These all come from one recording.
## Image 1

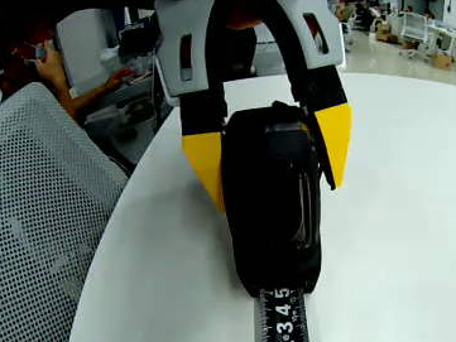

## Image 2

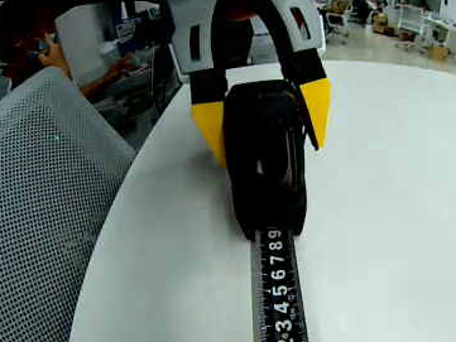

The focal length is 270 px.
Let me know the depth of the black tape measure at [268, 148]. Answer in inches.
6.0 in
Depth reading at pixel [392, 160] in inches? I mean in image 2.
8.1 in
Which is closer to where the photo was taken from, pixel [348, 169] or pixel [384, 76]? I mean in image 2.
pixel [348, 169]
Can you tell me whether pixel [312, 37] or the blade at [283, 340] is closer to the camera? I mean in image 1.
the blade at [283, 340]
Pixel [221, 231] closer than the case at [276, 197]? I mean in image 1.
no
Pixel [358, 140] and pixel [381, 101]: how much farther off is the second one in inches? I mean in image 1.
3.0 in
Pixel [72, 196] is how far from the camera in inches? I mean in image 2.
9.4 in
